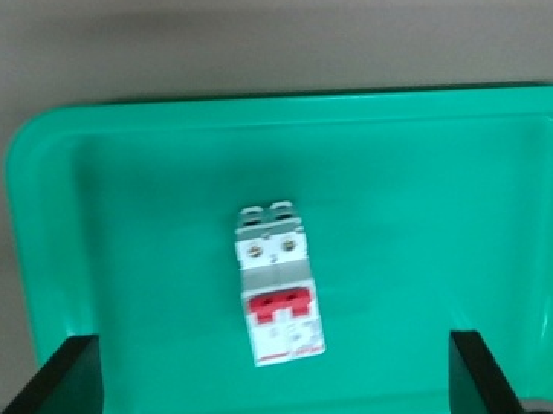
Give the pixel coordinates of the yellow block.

I'd need a view that shows the yellow block, and this one doesn't.

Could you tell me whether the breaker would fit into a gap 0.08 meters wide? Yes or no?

Yes.

